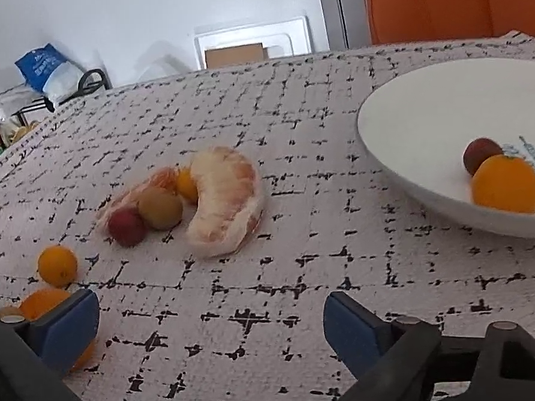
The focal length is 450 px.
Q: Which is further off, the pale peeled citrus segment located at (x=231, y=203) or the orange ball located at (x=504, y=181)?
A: the pale peeled citrus segment
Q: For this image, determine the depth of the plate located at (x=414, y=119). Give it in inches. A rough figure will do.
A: 11 inches
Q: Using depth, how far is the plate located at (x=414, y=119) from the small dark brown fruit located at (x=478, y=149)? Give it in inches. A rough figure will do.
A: 3 inches
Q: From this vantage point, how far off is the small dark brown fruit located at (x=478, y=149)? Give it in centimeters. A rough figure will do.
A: 22 centimeters
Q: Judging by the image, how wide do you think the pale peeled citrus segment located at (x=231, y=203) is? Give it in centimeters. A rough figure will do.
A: 4 centimeters
